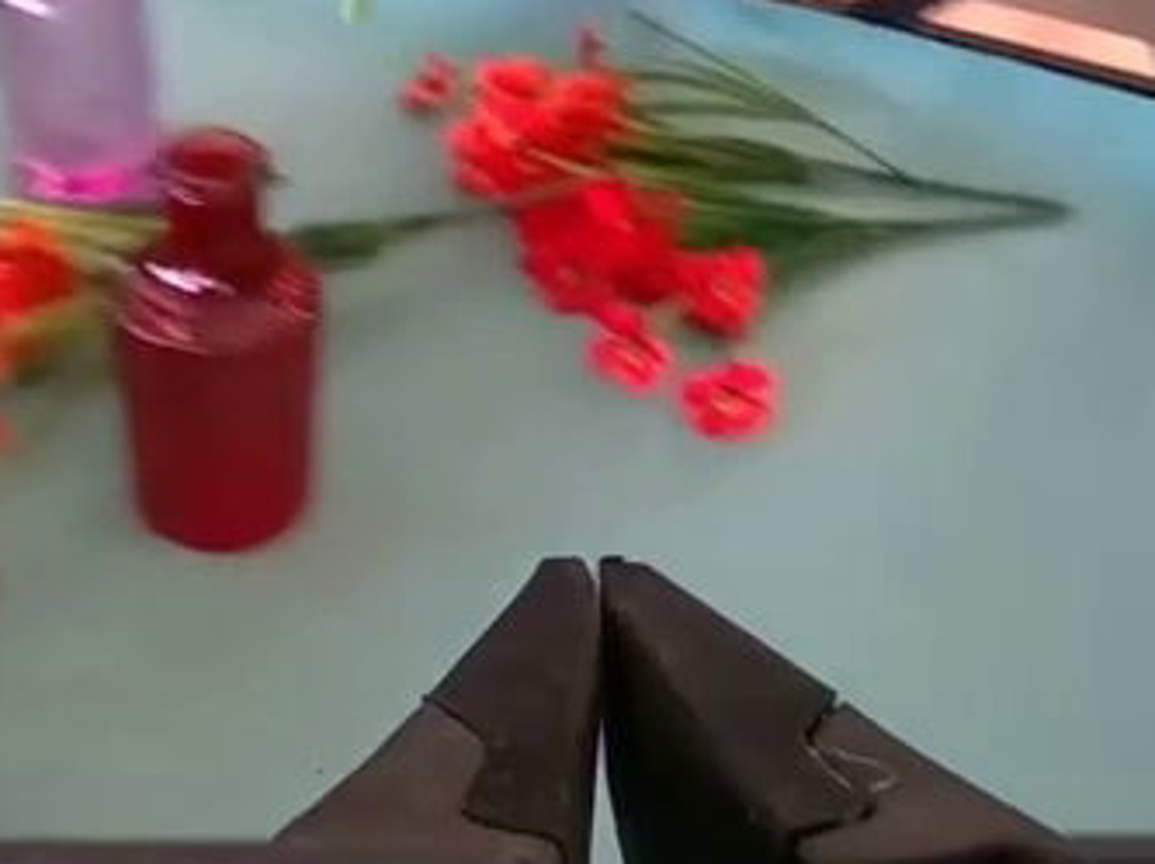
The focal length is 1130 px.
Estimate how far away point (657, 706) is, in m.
0.080
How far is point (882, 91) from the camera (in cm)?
62.4
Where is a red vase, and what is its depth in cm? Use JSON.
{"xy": [216, 314], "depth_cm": 29.7}
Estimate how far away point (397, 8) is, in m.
0.630
